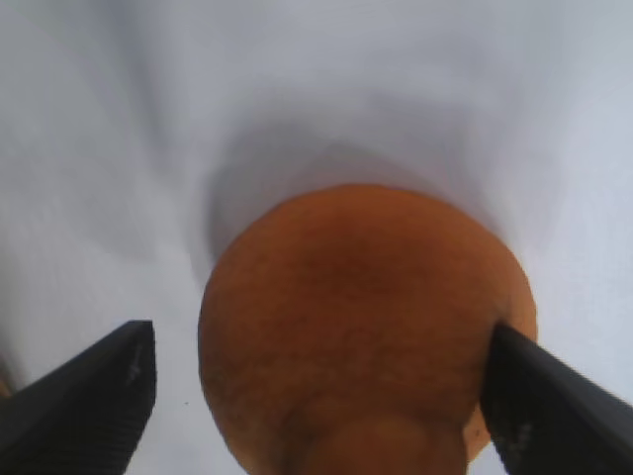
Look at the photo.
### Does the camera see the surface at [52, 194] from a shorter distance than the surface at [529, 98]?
No

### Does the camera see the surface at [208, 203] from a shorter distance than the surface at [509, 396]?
No

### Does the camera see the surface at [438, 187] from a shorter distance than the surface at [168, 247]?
Yes

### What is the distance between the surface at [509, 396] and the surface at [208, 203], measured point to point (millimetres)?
Around 104 mm

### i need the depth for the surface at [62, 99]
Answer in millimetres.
Around 159 mm

